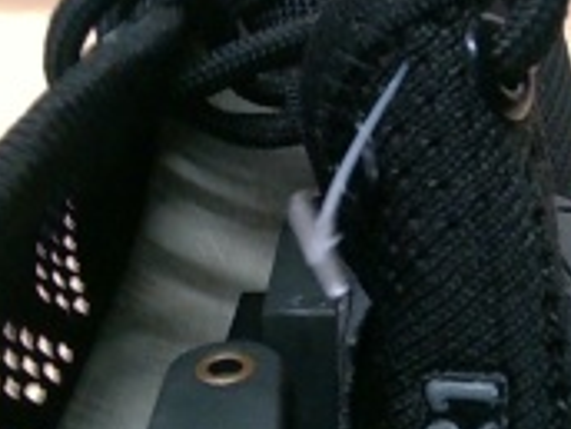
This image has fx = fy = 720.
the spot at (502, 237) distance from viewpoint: 7.4 cm
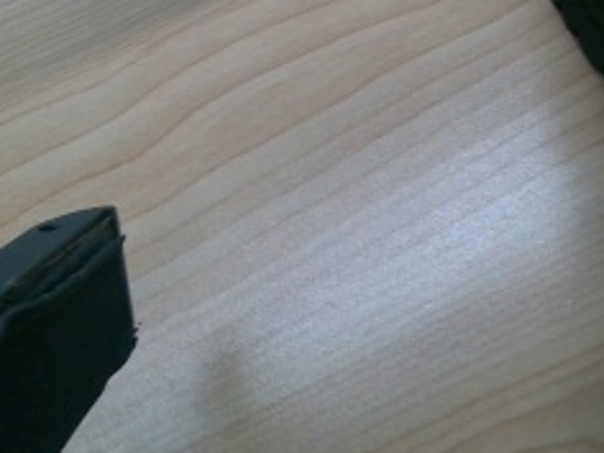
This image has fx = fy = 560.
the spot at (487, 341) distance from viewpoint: 11.2 cm
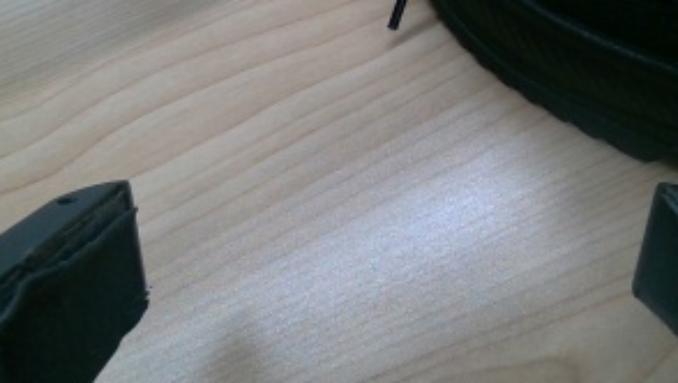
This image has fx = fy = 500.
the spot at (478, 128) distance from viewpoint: 14.0 cm
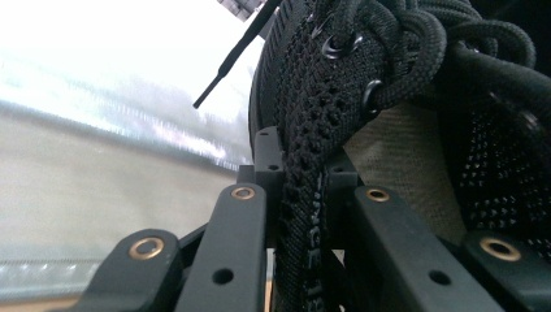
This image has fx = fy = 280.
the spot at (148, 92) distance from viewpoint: 44.8 cm
